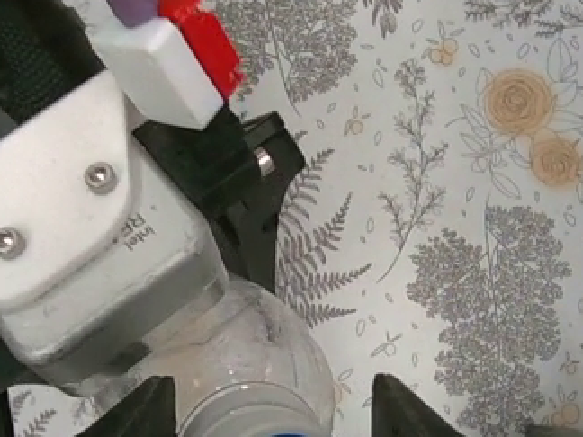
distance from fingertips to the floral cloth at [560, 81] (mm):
335
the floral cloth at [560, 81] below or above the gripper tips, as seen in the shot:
above
